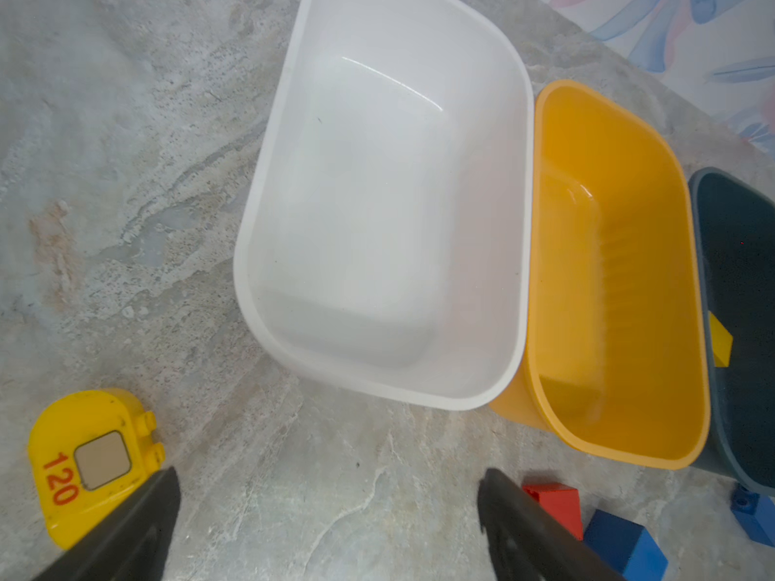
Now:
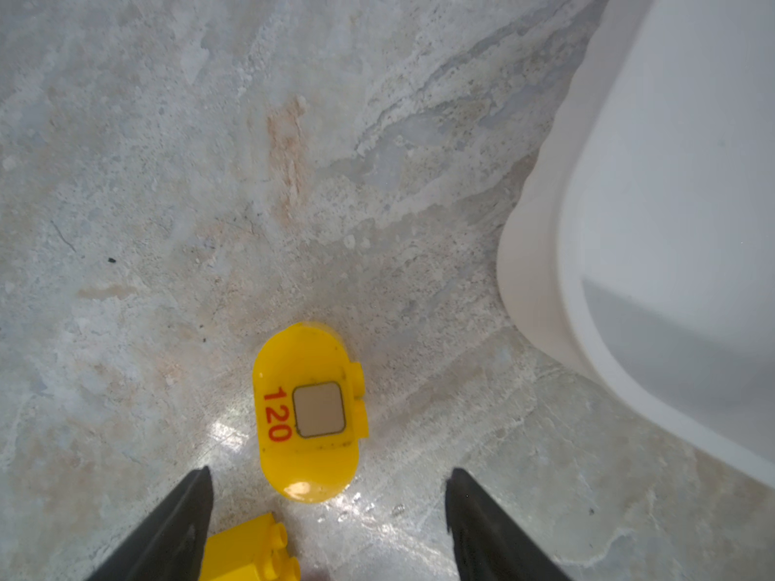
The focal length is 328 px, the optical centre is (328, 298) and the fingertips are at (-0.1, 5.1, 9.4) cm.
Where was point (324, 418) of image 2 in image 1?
[110, 465]
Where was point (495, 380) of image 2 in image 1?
[271, 390]
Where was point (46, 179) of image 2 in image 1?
out of view
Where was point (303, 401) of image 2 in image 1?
[86, 458]
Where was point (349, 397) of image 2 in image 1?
[132, 439]
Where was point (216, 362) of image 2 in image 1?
out of view
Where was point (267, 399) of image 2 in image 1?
[47, 467]
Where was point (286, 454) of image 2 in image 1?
[74, 512]
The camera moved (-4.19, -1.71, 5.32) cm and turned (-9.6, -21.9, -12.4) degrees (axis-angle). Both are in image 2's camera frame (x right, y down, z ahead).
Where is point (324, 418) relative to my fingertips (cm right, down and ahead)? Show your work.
Same point in image 1: (110, 465)
Lens distortion: small
Corrected for the turn = (110, 465) rotated by (9.6, 21.9, 12.4) degrees = (248, 353)
Shift in x = 248 - 324 = -76 px
Pixels from centre = 248 - 328 = -80 px
Depth = (focal length · move right - pixels from centre · move ahead) / shift = (328 · (-4.19) - (-80) · 5.32) / (-76) = (-1374.32 - (-425.6)) / (-76) = -948.72 / (-76) = 12.5 cm
Right of the camera ≈ -0.1 cm
Down from the camera ≈ 4.2 cm
Offset = (right, down, depth) - fingertips = (-0.1, 4.2, 12.5) - (-0.1, 5.1, 9.4) = (0.0, -0.9, 3.1) cm
Between the fingers? no
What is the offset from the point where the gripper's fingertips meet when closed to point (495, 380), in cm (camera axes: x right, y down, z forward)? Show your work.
Same point in image 1: (271, 390)
Lens distortion: small
Corrected for the turn = (271, 390) rotated by (9.6, 21.9, 12.4) degrees = (385, 332)
Shift in x = 385 - 495 = -110 px
Pixels from centre = 385 - 328 = 57 px
Depth = (focal length · move right - pixels from centre · move ahead) / shift = (328 · (-4.19) - 57 · 5.32) / (-110) = (-1374.32 - 303.24) / (-110) = -1677.56 / (-110) = 15.3 cm
Right of the camera ≈ 7.9 cm
Down from the camera ≈ 3.5 cm
Offset = (right, down, depth) - fingertips = (7.9, 3.5, 15.3) - (-0.1, 5.1, 9.4) = (8.0, -1.6, 5.9) cm
Between the fingers? no
